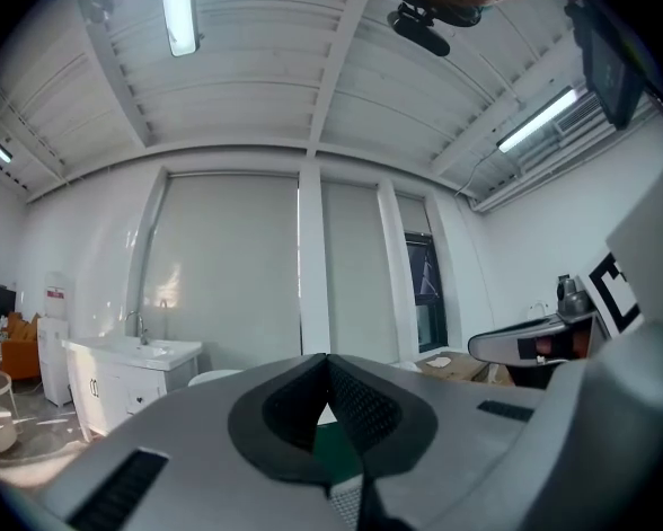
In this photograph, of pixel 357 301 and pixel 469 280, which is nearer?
pixel 357 301

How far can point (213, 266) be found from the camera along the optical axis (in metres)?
1.331

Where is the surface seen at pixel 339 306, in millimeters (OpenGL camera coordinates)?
(81, -384, -1584)

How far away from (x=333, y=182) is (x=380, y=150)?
2.415 feet

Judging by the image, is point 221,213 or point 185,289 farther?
point 221,213

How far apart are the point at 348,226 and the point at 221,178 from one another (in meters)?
1.497

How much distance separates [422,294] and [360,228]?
3.942 ft

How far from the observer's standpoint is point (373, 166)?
1.965 meters

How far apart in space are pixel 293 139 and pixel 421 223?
76.28 inches

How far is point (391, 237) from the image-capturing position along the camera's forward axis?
1880 millimetres

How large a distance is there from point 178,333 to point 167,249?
774mm

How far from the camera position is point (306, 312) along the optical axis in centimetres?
135.6

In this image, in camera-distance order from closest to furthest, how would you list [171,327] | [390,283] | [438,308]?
[171,327]
[390,283]
[438,308]

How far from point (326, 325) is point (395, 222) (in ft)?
4.383

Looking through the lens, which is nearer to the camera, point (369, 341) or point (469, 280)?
point (369, 341)

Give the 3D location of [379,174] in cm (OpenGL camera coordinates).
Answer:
(60.2, 114.7, -197.3)

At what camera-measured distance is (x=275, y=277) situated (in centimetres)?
148.4

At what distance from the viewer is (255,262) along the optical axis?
1461 mm

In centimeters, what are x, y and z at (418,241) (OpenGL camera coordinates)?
(120.1, 33.1, -221.0)

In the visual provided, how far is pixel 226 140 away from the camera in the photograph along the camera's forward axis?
4.380 feet

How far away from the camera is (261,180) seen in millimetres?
1676

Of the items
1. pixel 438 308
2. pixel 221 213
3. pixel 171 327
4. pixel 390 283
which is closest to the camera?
pixel 171 327

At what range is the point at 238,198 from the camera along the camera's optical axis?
1553 mm
